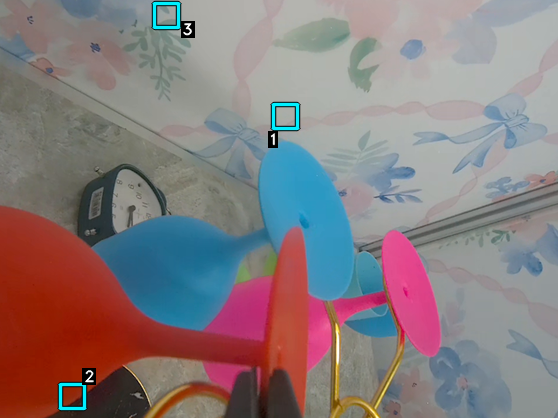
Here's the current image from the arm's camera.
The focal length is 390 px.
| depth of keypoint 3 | 0.408 m |
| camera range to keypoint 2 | 0.100 m |
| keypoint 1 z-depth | 0.565 m |
